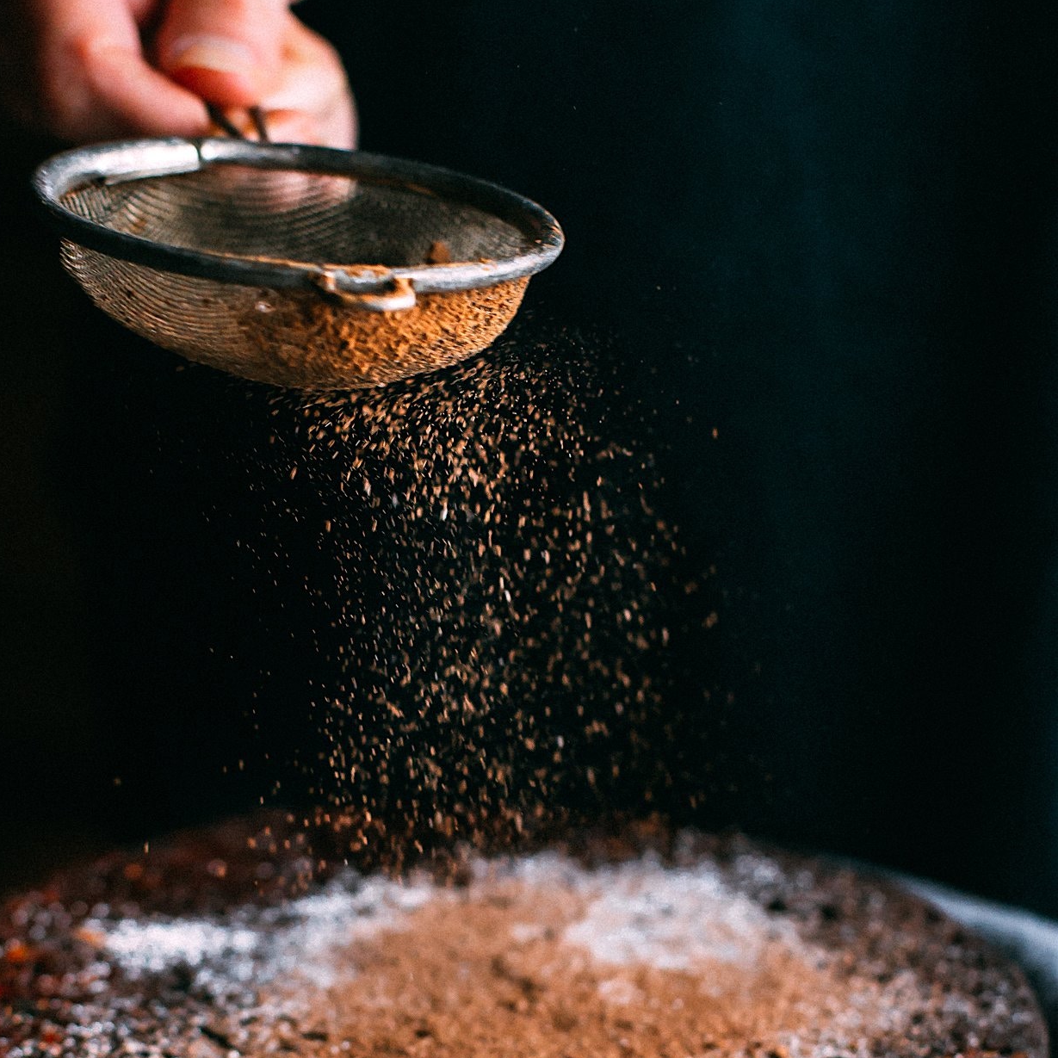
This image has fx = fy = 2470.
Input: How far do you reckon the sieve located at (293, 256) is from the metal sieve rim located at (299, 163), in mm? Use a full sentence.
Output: In the real scene, the sieve located at (293, 256) and the metal sieve rim located at (299, 163) are separated by 18 millimeters, point to point.
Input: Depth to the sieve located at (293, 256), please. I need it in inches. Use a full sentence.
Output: Along the camera's viewing axis, the sieve located at (293, 256) is 16.8 inches out.
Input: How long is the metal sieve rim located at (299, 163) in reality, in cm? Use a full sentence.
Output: The true length of the metal sieve rim located at (299, 163), not its pixel size, is 8.5 centimeters.
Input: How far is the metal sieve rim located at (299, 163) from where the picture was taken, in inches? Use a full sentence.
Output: Along the camera's viewing axis, the metal sieve rim located at (299, 163) is 16.3 inches out.
